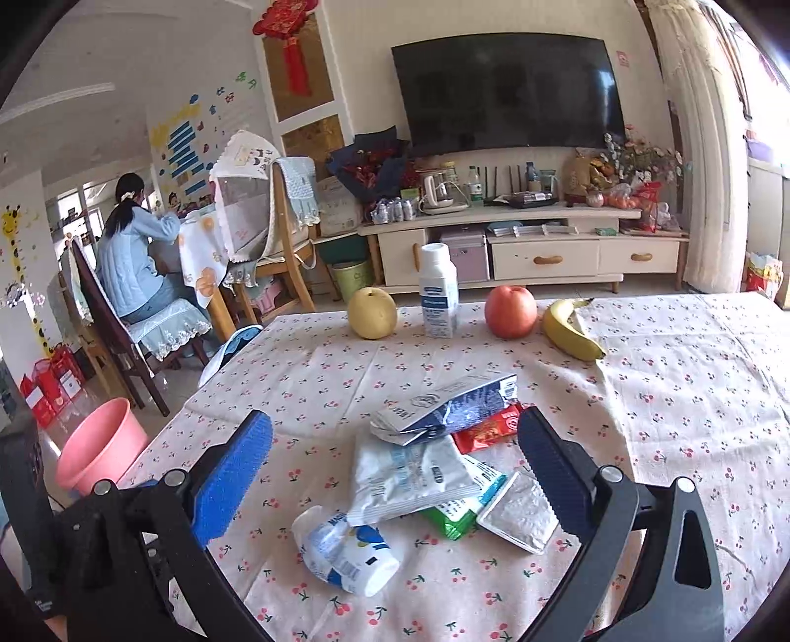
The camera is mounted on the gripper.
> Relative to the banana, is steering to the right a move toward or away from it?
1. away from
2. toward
2
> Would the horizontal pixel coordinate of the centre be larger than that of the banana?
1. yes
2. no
2
